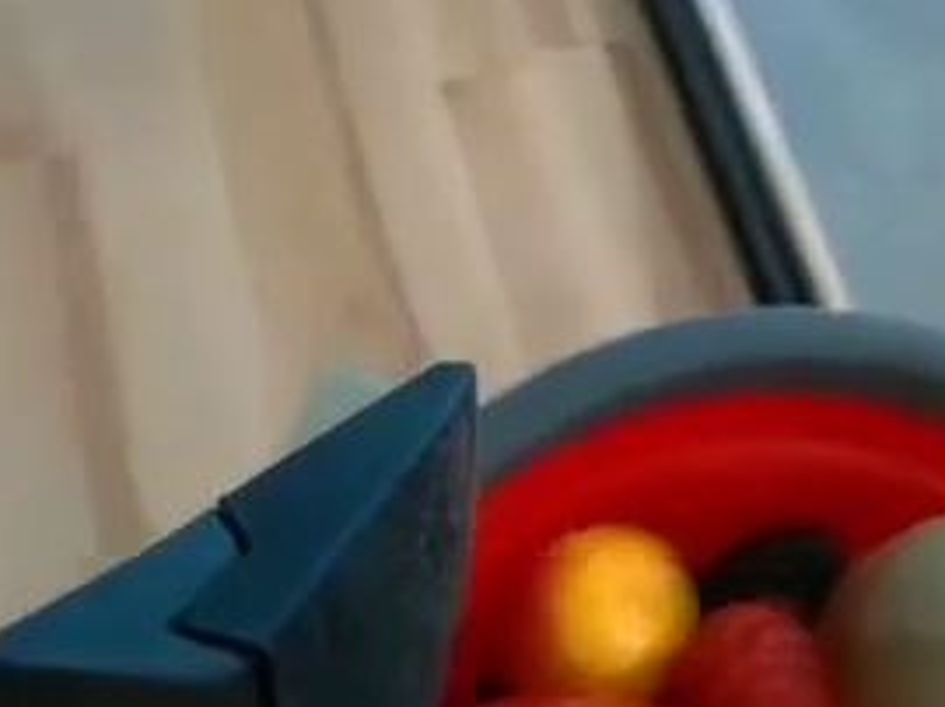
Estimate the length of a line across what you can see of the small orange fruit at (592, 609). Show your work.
Actual size ≈ 2.7 cm
Endpoints: (528, 605), (695, 618)
Apparent size = √((695 − 528)² + (618 − 605)²) = 168 px
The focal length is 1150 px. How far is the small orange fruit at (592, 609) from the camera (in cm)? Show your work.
Distance = focal length × actual size / apparent size = 1150 × 2.7 / 168 = 18.5 cm
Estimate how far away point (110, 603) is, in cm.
6.3
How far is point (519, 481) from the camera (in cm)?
17.6
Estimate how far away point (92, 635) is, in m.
0.059
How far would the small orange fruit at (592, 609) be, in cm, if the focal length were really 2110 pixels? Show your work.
Distance = focal length × actual size / apparent size = 2110 × 2.7 / 168 = 33.9 cm
